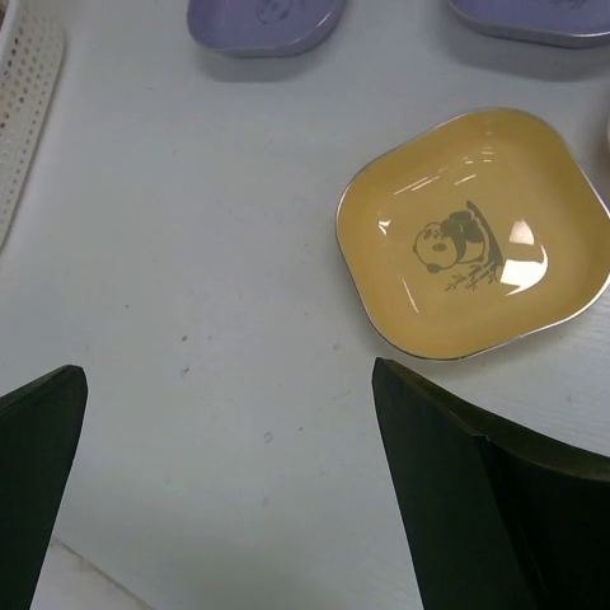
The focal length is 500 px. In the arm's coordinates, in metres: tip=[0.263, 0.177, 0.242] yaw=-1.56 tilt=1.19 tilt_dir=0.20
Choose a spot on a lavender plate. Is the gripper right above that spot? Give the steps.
Lavender plate: pixel (237, 28)
Spot straight below the gripper: (383, 412)
Offset right in the picture ~ -0.094 m
Offset up in the picture ~ 0.338 m
Picture right, in the arm's axes = (cos(yaw), sin(yaw)) = (cos(-1.56), sin(-1.56)) = (0.011, -1.000)
Picture up, in the arm's axes = (-sin(yaw), cos(yaw)) = (1.000, 0.011)
Move = offset right * picture right + offset up * picture up = -0.094 * (0.011, -1.000) + 0.338 * (1.000, 0.011) = (0.337, 0.098) m
Target = tip + move = (0.263, 0.177) + (0.337, 0.098) = (0.600, 0.275) m
Length of the move = sqrt(0.337**2 + 0.098**2) = 0.351 m
Lined up (within 0.02 m)? 0.351 >= 0.02, so no
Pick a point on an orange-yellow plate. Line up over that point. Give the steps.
Orange-yellow plate: pixel (477, 234)
Spot straight below the gripper: (383, 412)
Offset right in the picture ~ 0.072 m
Offset up in the picture ~ 0.110 m
Picture right, in the arm's axes = (cos(yaw), sin(yaw)) = (cos(-1.56), sin(-1.56)) = (0.011, -1.000)
Picture up, in the arm's axes = (-sin(yaw), cos(yaw)) = (1.000, 0.011)
Move = offset right * picture right + offset up * picture up = 0.072 * (0.011, -1.000) + 0.110 * (1.000, 0.011) = (0.111, -0.071) m
Target = tip + move = (0.263, 0.177) + (0.111, -0.071) = (0.374, 0.106) m
Length of the move = sqrt(0.111**2 + (-0.071)**2) = 0.132 m
Lined up already (within 0.02 m)? 0.132 >= 0.02, so no
